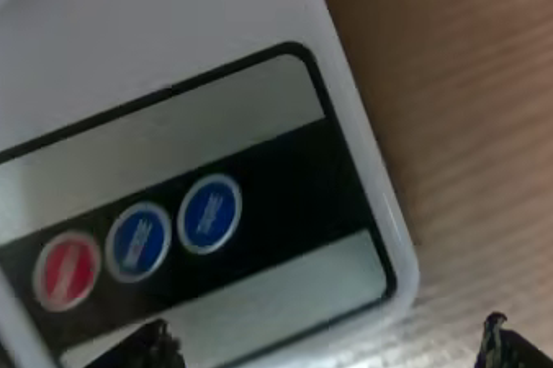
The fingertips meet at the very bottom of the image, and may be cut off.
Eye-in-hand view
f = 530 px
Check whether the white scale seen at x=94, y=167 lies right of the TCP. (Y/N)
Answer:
N
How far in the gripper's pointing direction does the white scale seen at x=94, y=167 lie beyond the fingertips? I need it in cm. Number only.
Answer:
1.5
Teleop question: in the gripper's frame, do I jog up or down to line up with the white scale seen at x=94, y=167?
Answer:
up
